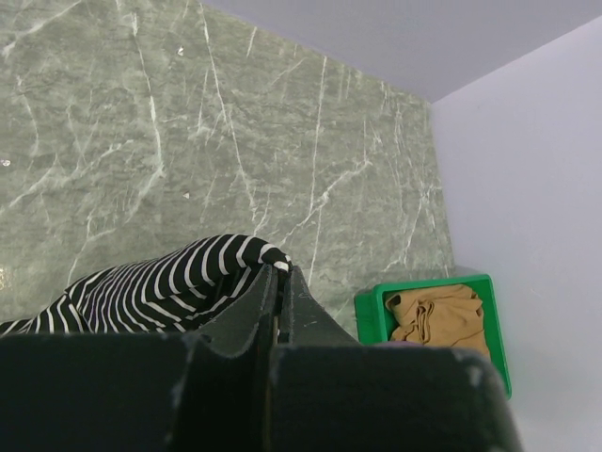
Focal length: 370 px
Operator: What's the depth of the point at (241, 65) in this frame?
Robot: 0.547 m
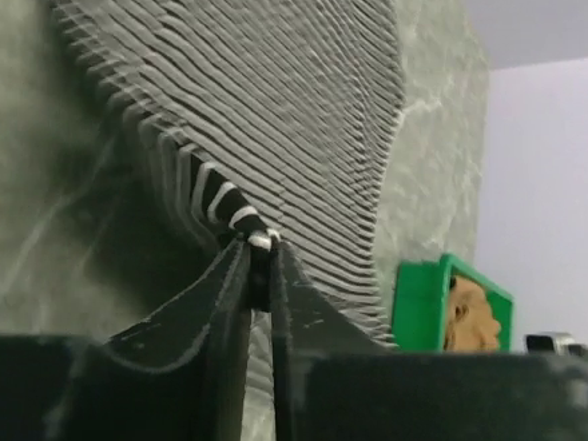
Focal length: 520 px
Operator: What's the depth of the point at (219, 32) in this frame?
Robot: 0.326 m
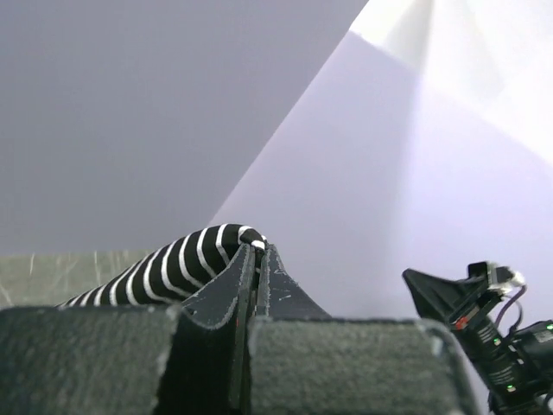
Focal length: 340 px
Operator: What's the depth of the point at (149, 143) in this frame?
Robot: 0.799 m
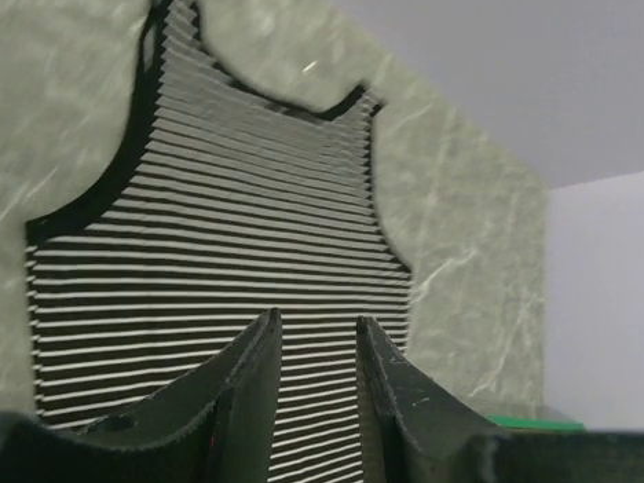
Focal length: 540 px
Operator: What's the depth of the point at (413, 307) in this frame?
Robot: 0.645 m
